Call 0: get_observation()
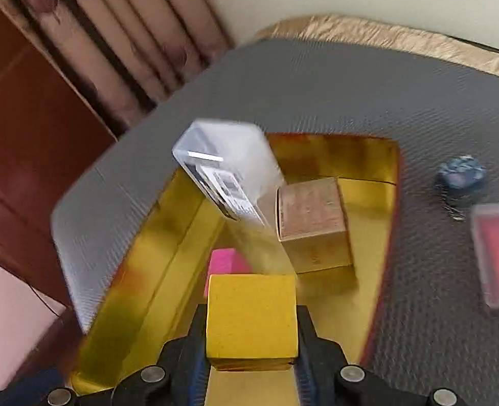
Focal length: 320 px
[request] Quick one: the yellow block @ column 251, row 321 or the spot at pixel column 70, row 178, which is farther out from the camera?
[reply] the spot at pixel column 70, row 178
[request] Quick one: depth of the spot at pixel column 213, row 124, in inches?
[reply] approximately 8.4 inches
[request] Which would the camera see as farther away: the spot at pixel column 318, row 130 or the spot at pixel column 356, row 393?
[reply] the spot at pixel column 318, row 130
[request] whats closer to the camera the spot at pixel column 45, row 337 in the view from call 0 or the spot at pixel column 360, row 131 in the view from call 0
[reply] the spot at pixel column 360, row 131 in the view from call 0
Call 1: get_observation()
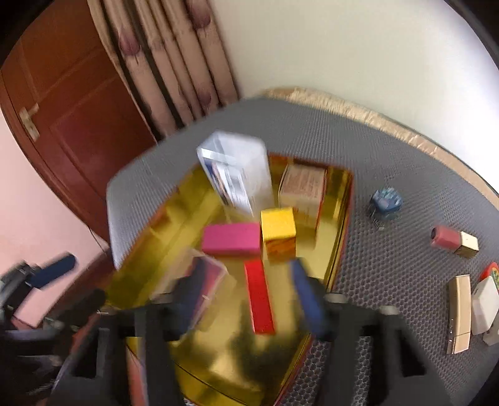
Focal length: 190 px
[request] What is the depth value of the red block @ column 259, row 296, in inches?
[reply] approximately 5.9 inches
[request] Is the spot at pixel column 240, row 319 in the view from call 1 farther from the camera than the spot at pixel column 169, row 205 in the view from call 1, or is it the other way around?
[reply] the spot at pixel column 169, row 205 in the view from call 1
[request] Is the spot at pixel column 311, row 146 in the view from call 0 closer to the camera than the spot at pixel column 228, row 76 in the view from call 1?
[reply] yes
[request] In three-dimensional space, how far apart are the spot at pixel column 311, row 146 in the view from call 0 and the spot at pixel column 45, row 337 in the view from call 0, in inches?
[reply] approximately 52.3 inches
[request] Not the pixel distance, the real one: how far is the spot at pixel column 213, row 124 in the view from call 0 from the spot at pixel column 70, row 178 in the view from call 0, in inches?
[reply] approximately 32.0 inches
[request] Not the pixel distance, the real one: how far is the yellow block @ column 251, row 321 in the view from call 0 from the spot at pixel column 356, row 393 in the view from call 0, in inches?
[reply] approximately 1.9 inches
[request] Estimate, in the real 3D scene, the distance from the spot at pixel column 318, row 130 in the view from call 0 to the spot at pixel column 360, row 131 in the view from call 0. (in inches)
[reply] approximately 1.7 inches
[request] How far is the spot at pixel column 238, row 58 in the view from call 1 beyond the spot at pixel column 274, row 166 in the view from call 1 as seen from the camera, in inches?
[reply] approximately 13.8 inches
